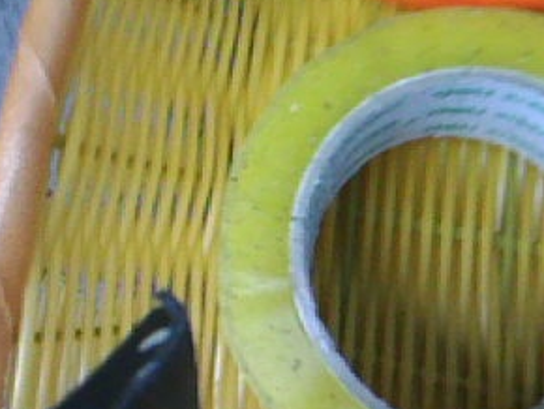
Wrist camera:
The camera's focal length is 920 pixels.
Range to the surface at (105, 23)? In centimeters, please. Approximately 21.6 centimeters.
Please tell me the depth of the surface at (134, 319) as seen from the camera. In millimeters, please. Approximately 224 millimeters.
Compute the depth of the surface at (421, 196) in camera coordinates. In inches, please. Approximately 9.9 inches.
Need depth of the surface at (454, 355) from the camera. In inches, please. Approximately 9.4 inches.
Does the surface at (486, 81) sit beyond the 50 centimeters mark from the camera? Nope.
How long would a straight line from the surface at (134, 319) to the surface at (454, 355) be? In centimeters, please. Approximately 8.2 centimeters.
